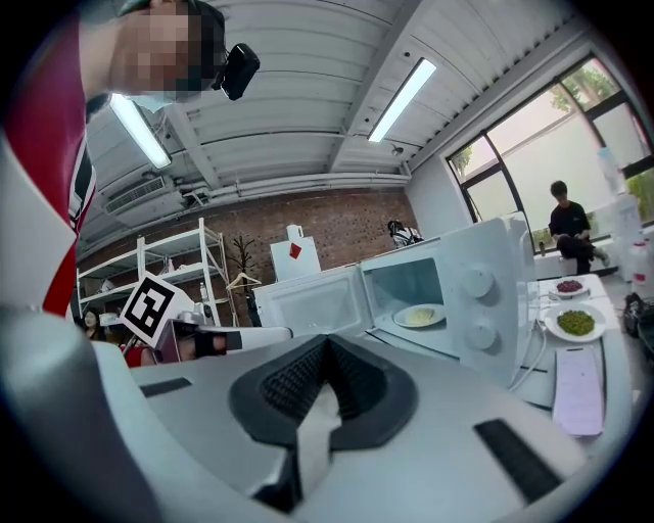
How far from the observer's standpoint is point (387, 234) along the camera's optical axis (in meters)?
2.774

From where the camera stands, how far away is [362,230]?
2633 mm

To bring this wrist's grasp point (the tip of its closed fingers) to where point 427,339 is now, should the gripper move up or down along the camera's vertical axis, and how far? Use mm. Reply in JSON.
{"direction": "down", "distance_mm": 126}

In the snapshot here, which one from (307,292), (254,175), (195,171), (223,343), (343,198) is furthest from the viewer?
(343,198)

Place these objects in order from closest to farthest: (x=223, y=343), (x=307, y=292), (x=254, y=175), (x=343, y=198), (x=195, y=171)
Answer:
1. (x=223, y=343)
2. (x=307, y=292)
3. (x=195, y=171)
4. (x=254, y=175)
5. (x=343, y=198)

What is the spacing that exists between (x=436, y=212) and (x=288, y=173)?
2.852 m

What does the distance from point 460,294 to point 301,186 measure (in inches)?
95.82

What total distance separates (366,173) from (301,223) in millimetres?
1415

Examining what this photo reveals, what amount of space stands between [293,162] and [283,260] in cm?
157.3

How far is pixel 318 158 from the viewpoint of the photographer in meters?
2.171

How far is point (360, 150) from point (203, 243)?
8.464 feet

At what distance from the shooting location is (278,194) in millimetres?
2273

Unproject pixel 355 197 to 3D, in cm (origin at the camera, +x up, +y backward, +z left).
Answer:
(113.5, -272.3, -50.3)

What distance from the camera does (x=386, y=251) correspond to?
2.695 meters

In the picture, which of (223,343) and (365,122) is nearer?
(223,343)

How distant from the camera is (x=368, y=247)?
260.0 centimetres

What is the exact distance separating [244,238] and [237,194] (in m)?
0.648

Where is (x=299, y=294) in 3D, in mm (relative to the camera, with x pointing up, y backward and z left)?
(-110, -460, 86)

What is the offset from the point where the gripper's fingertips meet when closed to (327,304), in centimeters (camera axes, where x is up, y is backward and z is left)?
(-9.2, -36.7, -0.6)

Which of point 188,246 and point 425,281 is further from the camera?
point 188,246

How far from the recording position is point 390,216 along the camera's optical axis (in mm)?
2886

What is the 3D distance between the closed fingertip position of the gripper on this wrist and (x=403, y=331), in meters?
0.356

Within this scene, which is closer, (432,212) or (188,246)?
(188,246)

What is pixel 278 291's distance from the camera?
44.7 cm

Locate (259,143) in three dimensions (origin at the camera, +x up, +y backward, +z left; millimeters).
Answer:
(1449, -1575, 864)

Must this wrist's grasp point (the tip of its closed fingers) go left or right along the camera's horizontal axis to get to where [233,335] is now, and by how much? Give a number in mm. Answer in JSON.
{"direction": "left", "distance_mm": 94}

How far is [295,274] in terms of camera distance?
5.442 ft
